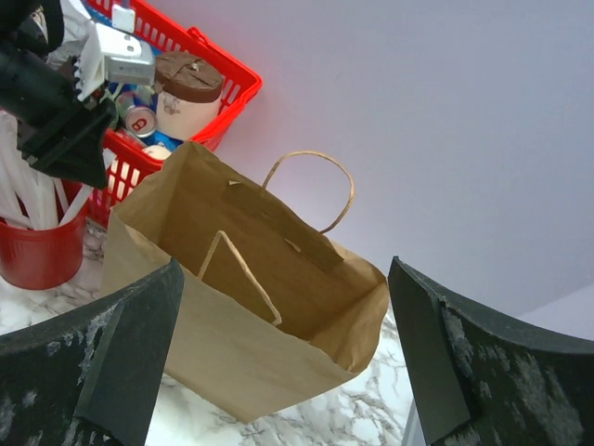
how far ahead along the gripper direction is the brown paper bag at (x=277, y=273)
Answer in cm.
17.4 cm
